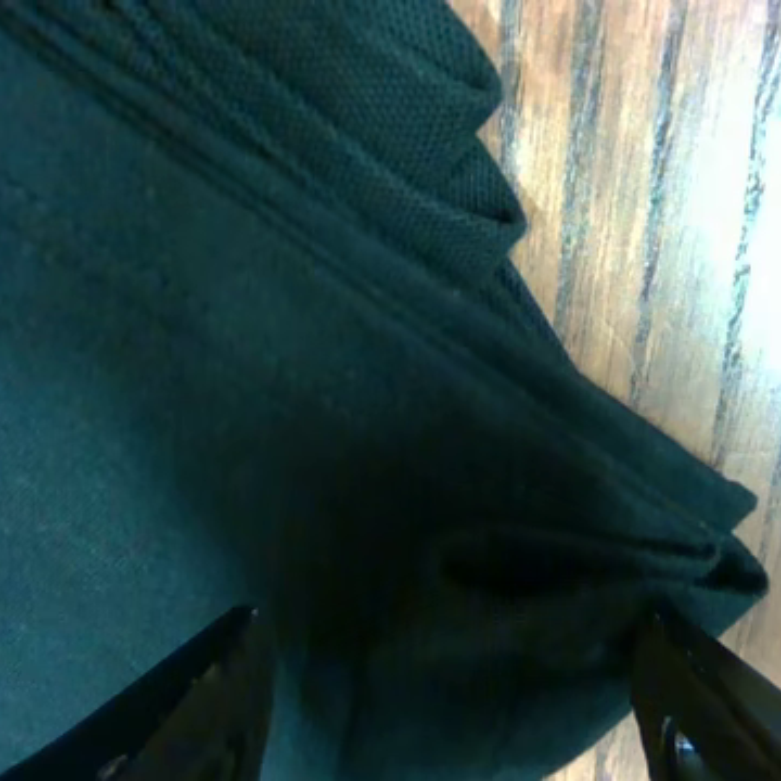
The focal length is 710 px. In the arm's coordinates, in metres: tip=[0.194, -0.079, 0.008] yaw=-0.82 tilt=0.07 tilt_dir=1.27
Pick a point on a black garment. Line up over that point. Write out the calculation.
Black garment: at (176, 387)
Spot straight below the gripper: (451, 617)
Offset right in the picture ≈ -0.037 m
Offset up in the picture ≈ 0.034 m
Picture right, in the arm's axes = (cos(yaw), sin(yaw)) = (cos(-0.82), sin(-0.82)) = (0.682, -0.731)
Picture up, in the arm's axes = (-sin(yaw), cos(yaw)) = (0.731, 0.682)
Move = offset right × picture right + offset up × picture up = -0.037 × (0.682, -0.731) + 0.034 × (0.731, 0.682) = (0.000, 0.050) m
Goal = tip + move = (0.194, -0.079) + (0.000, 0.050) = (0.194, -0.029) m
Length of the move = √(0.000² + 0.050²) = 0.050 m
Lined up already (within 0.02 m)? 0.050 ≥ 0.02, so no
